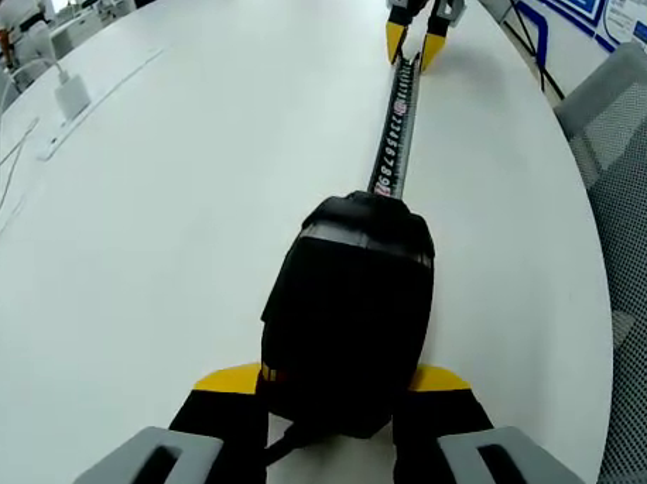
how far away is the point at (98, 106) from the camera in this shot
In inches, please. 11.3 inches
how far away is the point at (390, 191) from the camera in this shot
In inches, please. 7.3 inches
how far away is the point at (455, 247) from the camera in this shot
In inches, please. 6.7 inches
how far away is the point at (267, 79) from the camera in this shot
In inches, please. 10.9 inches
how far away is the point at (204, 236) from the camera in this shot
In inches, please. 7.0 inches
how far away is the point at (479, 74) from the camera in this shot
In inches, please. 11.6 inches
